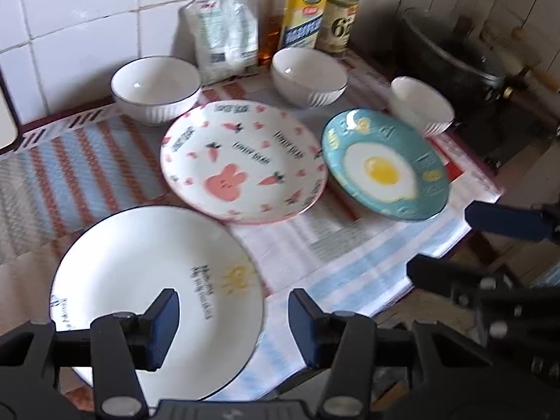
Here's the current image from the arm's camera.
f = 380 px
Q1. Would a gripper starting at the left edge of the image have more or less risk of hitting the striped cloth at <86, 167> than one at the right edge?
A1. More.

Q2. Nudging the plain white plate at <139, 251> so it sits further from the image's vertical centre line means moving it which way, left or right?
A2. Left.

